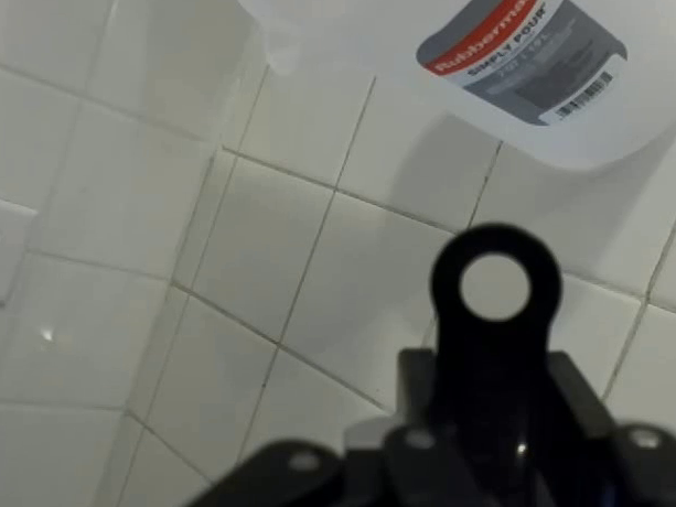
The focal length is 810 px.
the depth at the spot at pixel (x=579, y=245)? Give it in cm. Roughly 41 cm.
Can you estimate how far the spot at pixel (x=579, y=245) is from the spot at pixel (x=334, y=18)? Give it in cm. Roughly 20 cm in a straight line.
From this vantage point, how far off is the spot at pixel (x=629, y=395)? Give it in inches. 15 in or so.
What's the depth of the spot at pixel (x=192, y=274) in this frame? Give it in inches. It's 25 in away.
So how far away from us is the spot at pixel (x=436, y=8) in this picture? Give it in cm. Close to 27 cm.
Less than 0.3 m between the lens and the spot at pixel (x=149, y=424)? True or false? false
